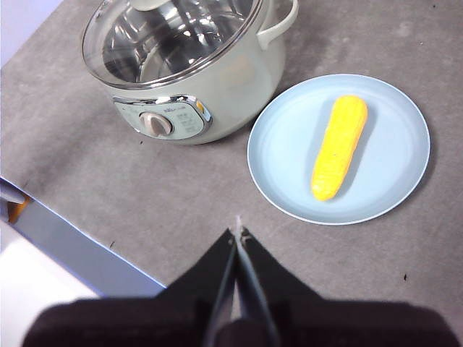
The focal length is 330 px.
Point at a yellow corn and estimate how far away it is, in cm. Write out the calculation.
Position in the image: (349, 112)
Edges: (322, 200), (355, 96)
Apparent span = √((355 − 322)² + (200 − 96)²) = 109 px
Actual span ≈ 12.8 cm
Distance from the camera = focal length × actual span ÷ apparent span = 330 × 12.8 ÷ 109 = 38.8 cm
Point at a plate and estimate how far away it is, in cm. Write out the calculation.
Position in the image: (391, 155)
Edges: (247, 149), (430, 149)
Apparent span = 430 − 247 = 183 px
Actual span ≈ 19.8 cm
Distance from the camera = focal length × actual span ÷ apparent span = 330 × 19.8 ÷ 183 = 35.7 cm
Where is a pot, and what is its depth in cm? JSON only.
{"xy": [189, 69], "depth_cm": 33.3}
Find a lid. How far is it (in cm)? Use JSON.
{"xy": [142, 48], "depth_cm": 47.4}
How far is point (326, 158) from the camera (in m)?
0.352
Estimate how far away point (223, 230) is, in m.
0.392
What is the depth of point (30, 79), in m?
0.662
